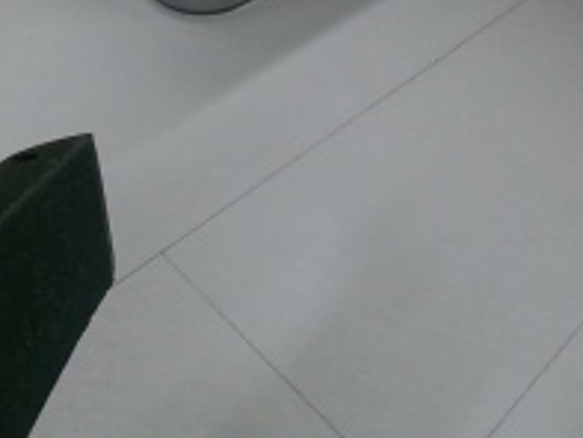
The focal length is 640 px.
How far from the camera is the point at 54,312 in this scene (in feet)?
0.287

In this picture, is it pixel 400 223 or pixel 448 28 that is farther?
pixel 448 28

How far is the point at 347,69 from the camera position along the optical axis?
22.3 cm

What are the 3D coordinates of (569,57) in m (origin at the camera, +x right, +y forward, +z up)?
(0.104, 0.235, 0.060)

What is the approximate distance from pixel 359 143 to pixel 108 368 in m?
0.101

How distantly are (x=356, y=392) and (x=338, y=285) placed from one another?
3.0cm

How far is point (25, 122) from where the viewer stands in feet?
0.658

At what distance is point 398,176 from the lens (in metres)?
0.197

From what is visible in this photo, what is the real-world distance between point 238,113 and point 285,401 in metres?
0.095

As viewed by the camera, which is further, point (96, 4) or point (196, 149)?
point (96, 4)

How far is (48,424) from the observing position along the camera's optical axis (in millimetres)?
148

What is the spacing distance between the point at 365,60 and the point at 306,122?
0.038m

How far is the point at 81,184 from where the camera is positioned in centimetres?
9.5

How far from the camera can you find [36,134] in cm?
19.8

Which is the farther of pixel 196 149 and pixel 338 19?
pixel 338 19

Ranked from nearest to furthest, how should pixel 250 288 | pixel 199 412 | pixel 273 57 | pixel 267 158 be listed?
pixel 199 412 < pixel 250 288 < pixel 267 158 < pixel 273 57

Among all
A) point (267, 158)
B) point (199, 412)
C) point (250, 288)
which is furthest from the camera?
point (267, 158)

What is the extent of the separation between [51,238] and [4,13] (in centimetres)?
17.5

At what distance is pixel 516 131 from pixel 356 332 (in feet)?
0.311

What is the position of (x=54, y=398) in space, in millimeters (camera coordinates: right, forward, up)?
(-55, 151, -42)

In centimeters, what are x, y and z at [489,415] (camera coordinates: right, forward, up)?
(4.9, 15.5, -4.8)

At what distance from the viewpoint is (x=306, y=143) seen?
0.202 m

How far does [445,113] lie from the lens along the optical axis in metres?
0.214
